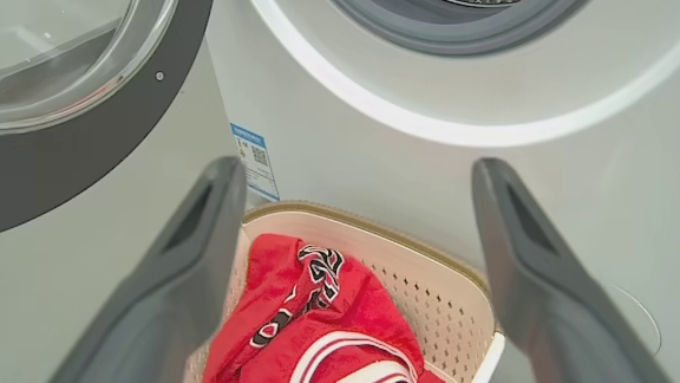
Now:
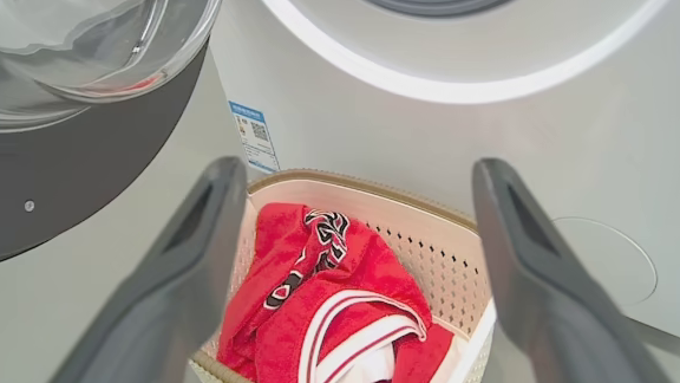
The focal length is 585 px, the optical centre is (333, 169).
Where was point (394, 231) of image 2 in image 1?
[390, 271]
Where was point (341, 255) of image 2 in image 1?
[333, 295]
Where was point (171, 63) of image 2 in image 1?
moved
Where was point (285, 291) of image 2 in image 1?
[272, 329]
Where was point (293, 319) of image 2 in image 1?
[279, 359]
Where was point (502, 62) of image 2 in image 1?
[510, 106]
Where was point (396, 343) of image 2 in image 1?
out of view
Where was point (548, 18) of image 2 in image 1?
[560, 65]
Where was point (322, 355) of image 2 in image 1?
out of view
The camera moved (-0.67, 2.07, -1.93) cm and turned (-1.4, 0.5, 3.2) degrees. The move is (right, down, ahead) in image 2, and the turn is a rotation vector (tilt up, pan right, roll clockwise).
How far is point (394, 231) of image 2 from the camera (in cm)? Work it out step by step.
In image 1: (390, 271)
Lens distortion: small
Without the rotation = (390, 271) rotated by (1.4, -0.5, -3.2) degrees = (390, 253)
Parallax in y = 253 − 231 = 22 px
Pixels from centre = 253 − 169 = 84 px
Depth = (focal length × move down − pixels from centre × move ahead) ÷ parallax = (585 × 2.07 − 84 × (-1.93)) ÷ 22 = (1210.95 − (-162.12)) ÷ 22 = 1373.07 ÷ 22 = 62.4 cm
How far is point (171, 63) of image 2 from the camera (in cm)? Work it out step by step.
In image 1: it moved, so can't triangulate
Estimated depth ≈ 41.8 cm
